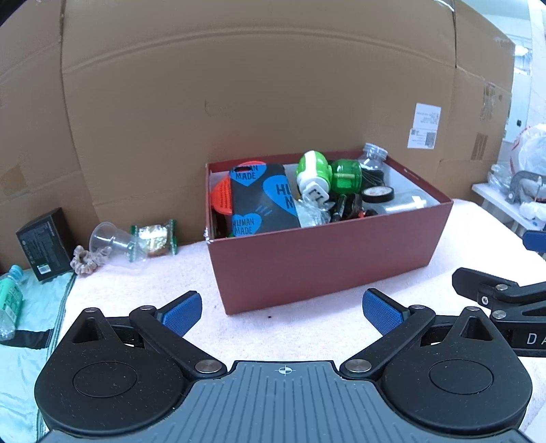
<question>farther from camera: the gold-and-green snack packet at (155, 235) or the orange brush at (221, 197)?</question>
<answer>The gold-and-green snack packet is more distant.</answer>
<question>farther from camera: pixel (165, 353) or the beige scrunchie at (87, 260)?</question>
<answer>The beige scrunchie at (87, 260) is more distant.</answer>
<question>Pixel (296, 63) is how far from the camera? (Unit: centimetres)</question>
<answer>It's roughly 28.7cm from the lens.</answer>
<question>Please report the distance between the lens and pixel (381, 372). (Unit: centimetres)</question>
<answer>Estimated at 5.9cm.</answer>
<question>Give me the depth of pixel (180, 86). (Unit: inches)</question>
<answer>Roughly 10.4in.</answer>
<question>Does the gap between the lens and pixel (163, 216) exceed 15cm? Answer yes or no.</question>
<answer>Yes.</answer>
